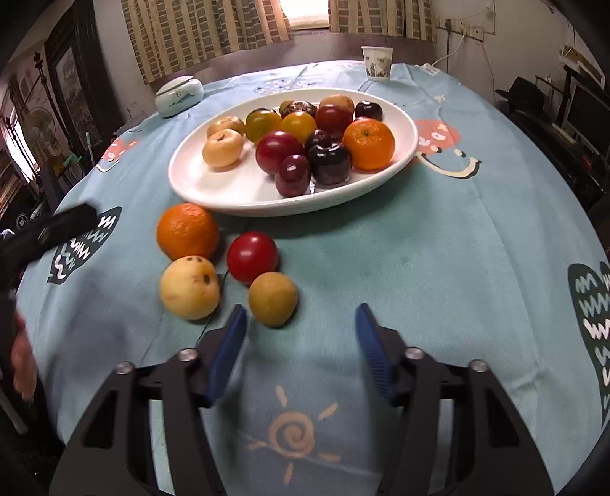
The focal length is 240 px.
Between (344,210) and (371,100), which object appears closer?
(344,210)

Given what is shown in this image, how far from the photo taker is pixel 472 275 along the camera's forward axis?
4.78 inches

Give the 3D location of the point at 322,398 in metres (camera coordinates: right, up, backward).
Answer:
(0.010, -0.074, -0.099)

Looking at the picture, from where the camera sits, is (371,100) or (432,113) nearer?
(371,100)

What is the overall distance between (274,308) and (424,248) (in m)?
0.10

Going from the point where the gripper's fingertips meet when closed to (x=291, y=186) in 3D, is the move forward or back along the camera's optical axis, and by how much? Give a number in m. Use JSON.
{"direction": "forward", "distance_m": 0.030}

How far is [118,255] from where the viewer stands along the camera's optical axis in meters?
0.18

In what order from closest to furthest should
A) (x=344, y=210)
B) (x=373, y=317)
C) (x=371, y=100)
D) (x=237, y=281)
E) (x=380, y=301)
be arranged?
1. (x=373, y=317)
2. (x=380, y=301)
3. (x=237, y=281)
4. (x=344, y=210)
5. (x=371, y=100)

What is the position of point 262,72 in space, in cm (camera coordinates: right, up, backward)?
(-12.0, 54.3, -56.0)

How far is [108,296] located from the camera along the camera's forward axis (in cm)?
15.2

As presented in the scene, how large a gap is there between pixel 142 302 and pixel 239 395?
0.10 metres

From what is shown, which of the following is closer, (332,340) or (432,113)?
(332,340)

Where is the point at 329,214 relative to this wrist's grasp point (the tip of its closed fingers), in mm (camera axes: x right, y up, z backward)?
(19, 62, -42)

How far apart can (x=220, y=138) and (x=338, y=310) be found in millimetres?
199

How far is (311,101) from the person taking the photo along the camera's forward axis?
0.28 metres

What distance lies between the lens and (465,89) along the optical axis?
31.6cm

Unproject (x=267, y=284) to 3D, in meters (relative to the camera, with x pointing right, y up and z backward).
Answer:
(-0.018, -0.018, -0.119)

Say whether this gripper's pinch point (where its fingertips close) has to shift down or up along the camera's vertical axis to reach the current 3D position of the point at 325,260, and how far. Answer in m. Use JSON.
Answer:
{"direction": "up", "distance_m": 0.030}

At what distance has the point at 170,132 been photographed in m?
0.37

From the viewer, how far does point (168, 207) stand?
21.1 cm

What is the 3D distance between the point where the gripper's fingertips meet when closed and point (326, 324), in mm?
15

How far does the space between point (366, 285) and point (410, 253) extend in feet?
0.12

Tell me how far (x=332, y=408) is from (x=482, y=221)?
17.1 centimetres

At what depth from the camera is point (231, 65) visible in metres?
0.91

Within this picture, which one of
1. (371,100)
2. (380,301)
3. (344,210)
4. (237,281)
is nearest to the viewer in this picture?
(380,301)

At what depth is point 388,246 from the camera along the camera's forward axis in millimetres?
147

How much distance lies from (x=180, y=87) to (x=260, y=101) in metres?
0.33
